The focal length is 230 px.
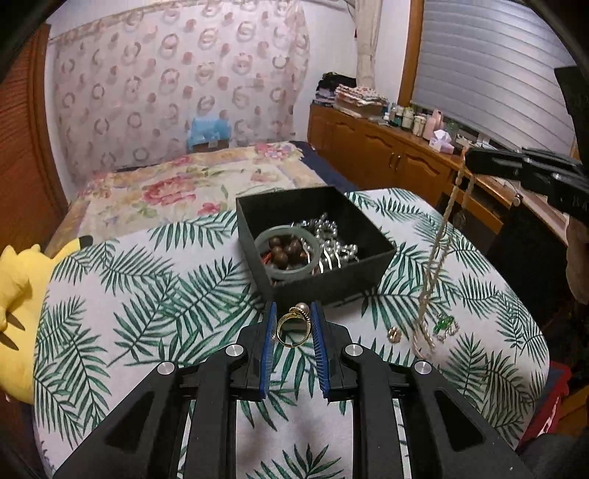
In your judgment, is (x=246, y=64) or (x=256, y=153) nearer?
(x=256, y=153)

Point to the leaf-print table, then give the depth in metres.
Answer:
(154,294), 0.203 metres

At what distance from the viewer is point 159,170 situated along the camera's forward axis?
104.8 cm

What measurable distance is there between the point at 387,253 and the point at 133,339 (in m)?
0.256

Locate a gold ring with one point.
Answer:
(290,330)

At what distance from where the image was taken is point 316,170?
1.149 meters

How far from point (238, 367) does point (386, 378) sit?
0.052 meters

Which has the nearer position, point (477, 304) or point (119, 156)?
point (477, 304)

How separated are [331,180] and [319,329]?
3.545 feet

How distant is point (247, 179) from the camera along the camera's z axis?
100.7cm

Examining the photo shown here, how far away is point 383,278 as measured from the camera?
253 millimetres

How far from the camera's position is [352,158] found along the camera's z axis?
164.7cm

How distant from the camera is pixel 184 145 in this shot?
64.86 inches

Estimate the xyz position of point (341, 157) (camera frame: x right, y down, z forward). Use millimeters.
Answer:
(393, -781, 1766)

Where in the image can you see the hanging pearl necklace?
(437, 254)

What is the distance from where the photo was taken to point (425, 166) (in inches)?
43.16

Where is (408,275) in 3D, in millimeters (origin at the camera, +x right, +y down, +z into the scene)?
(143, 31, 261)

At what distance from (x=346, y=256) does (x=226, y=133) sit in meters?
1.860

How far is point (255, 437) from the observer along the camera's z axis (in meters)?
0.126

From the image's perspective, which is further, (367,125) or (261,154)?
(367,125)
